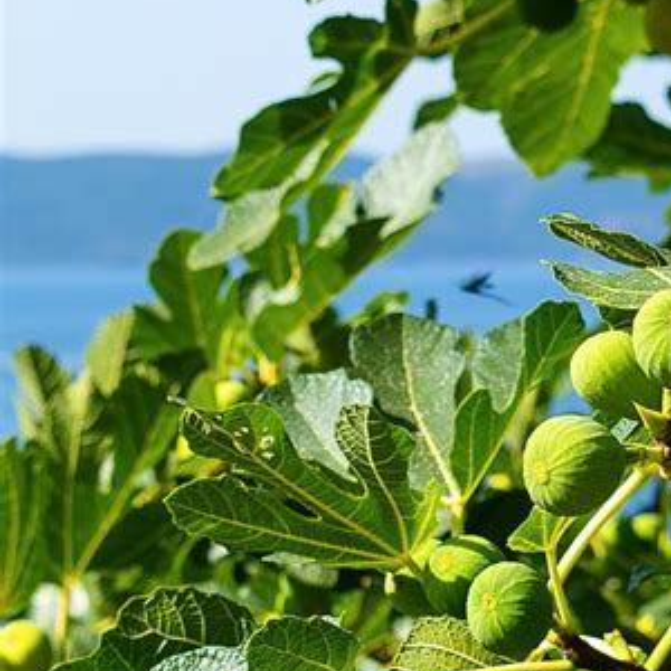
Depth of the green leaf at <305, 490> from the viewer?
1.32 meters.
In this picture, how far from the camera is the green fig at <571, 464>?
1.17 meters.
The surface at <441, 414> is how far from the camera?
1.48 meters.
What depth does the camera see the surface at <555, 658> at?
1.26 meters.
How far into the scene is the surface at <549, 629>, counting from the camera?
1.23 meters.
